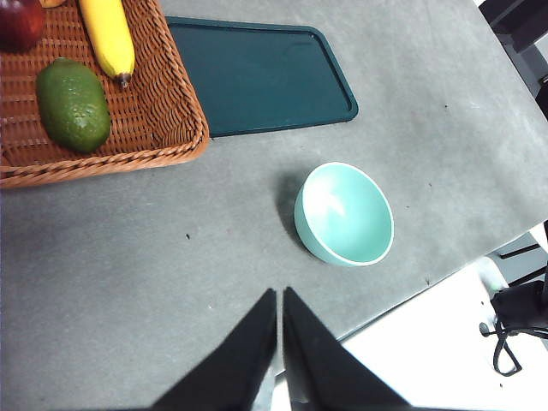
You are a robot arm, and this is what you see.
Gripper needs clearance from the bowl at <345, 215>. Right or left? Left
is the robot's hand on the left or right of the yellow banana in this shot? Right
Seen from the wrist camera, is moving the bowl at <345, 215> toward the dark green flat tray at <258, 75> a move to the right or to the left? Left
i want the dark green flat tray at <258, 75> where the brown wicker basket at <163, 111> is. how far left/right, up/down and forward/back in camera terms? 3.4 inches left, 3.0 inches down, 4.8 inches back
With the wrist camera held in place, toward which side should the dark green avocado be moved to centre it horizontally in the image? Right
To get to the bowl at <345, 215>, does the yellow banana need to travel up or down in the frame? Down
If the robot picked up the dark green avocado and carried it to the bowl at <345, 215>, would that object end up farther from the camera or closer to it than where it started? Farther
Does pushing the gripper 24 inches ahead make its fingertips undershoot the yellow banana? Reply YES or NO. NO
